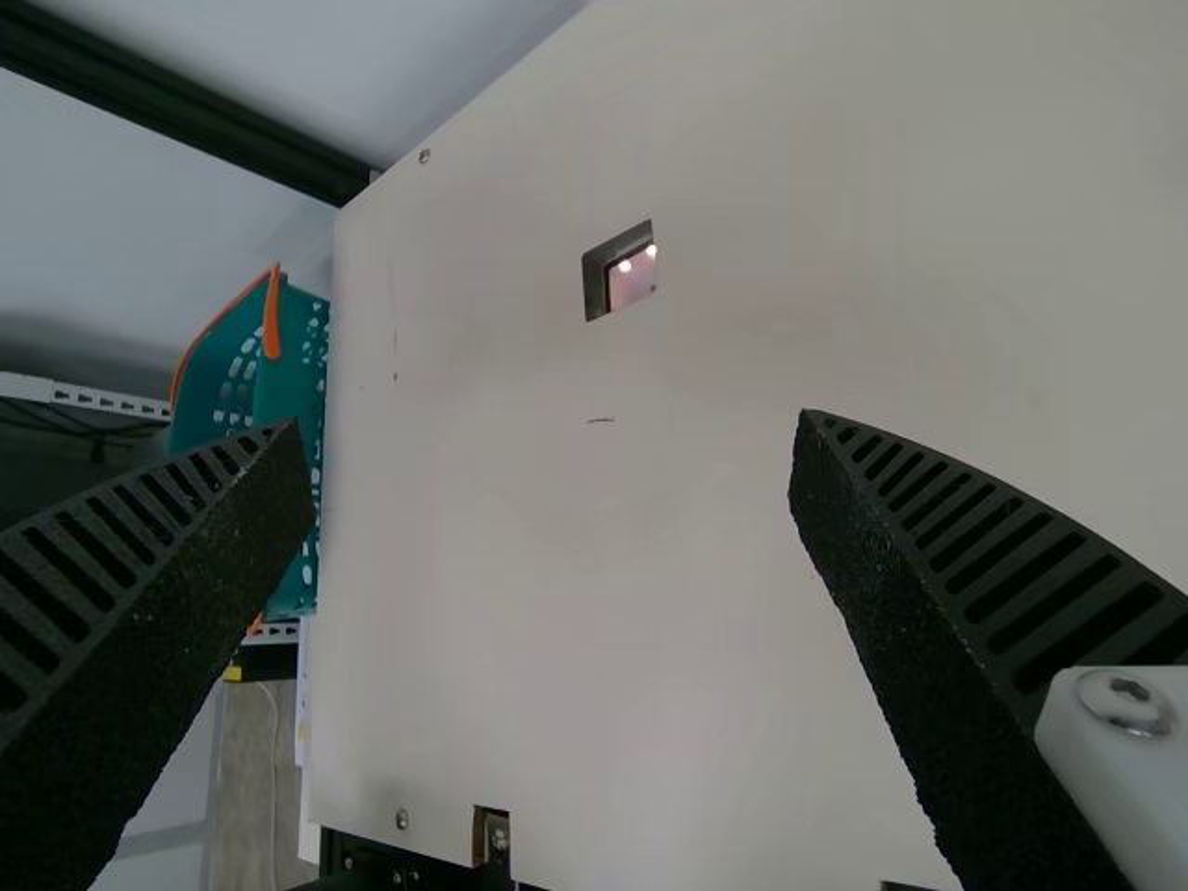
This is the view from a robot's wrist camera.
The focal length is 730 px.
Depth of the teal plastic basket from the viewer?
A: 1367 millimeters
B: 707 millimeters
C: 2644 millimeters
B
